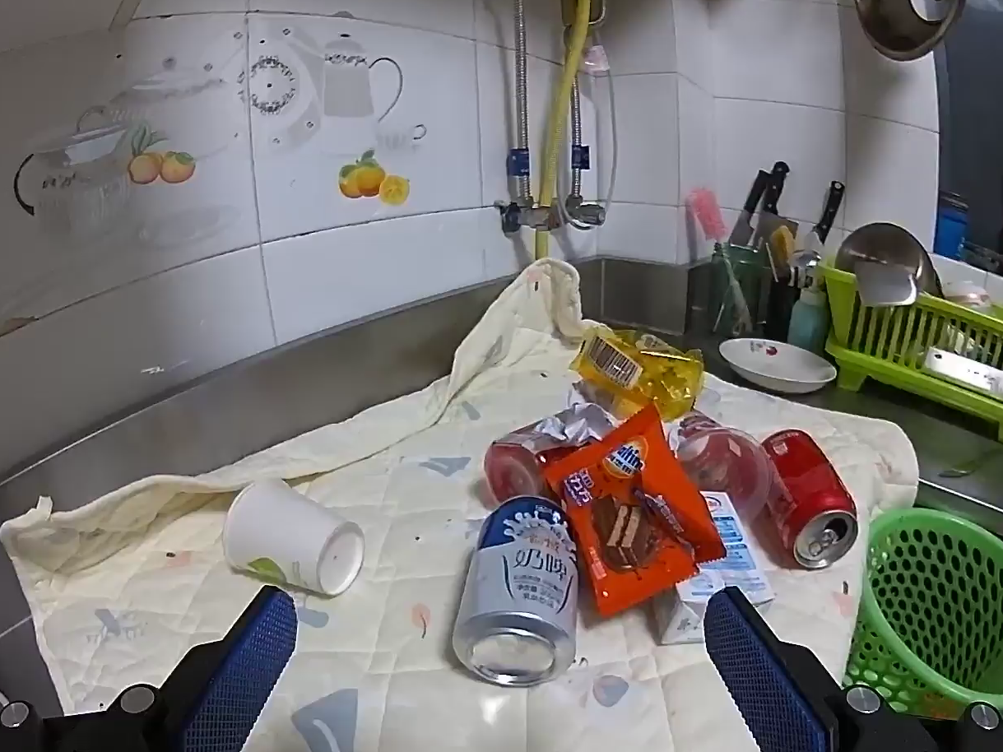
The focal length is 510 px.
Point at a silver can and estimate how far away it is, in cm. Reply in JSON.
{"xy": [516, 604], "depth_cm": 24.4}
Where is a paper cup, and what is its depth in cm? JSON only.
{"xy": [290, 531], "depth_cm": 31.2}
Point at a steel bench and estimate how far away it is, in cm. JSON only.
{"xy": [110, 428], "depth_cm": 33.4}
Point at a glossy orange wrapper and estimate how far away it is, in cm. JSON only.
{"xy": [632, 526], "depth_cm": 29.5}
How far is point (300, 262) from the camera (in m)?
0.465
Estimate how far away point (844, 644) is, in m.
0.267
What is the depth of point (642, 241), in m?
0.844
